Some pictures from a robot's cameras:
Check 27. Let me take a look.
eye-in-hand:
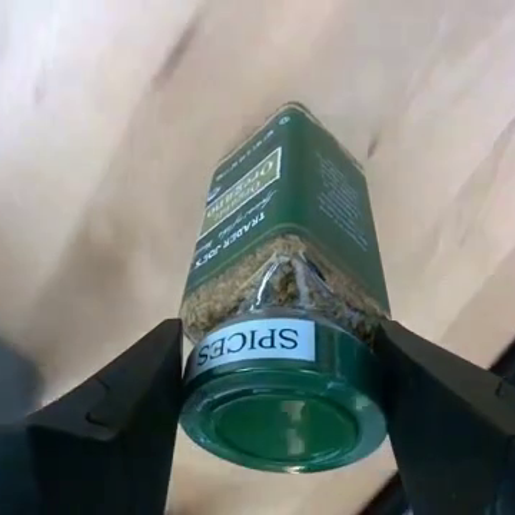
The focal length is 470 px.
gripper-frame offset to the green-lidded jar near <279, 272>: right 0.2 cm; up 1.8 cm; back 0.2 cm
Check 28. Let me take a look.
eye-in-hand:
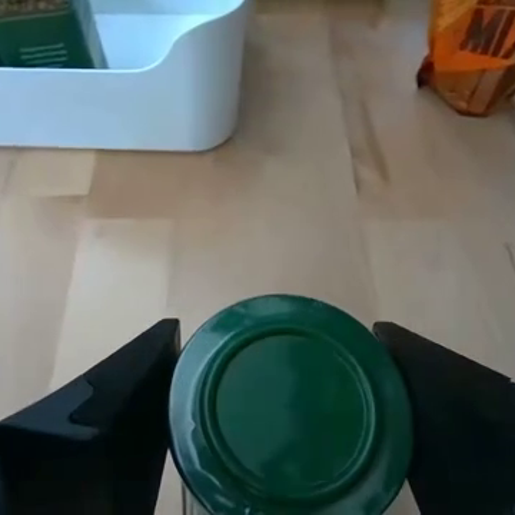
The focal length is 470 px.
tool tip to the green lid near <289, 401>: 2.8 cm
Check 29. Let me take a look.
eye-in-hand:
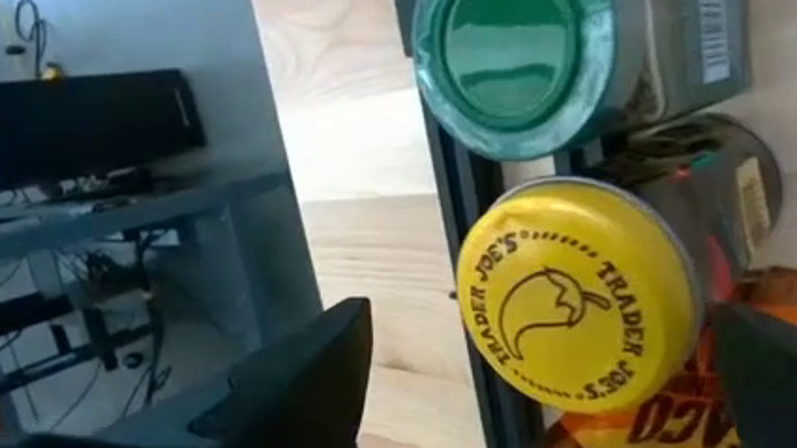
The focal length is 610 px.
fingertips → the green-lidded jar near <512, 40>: 5.2 cm
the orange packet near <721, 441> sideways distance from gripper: right 4.5 cm
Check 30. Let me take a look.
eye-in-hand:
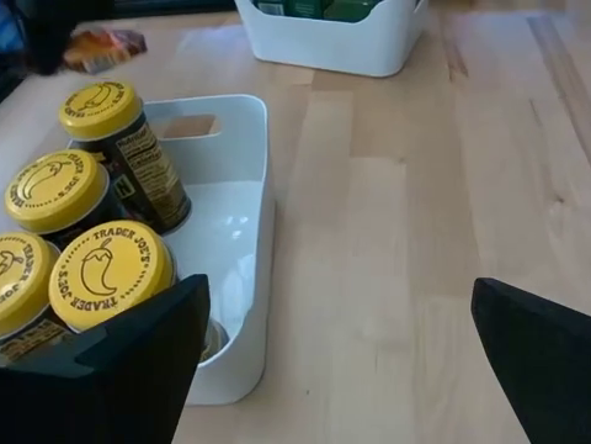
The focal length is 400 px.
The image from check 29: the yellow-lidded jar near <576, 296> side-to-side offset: right 0.9 cm
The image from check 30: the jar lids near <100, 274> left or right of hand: left
